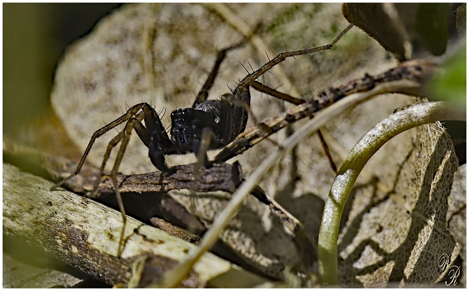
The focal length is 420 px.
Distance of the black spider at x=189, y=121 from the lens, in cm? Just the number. 2.9
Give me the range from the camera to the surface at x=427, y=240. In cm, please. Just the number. 2.6
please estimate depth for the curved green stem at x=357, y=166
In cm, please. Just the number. 2.4
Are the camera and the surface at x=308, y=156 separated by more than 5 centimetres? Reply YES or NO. NO
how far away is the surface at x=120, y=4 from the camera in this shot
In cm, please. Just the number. 3.8
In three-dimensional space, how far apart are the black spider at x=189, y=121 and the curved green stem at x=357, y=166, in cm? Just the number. 1.1
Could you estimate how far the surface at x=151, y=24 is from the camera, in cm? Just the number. 3.8
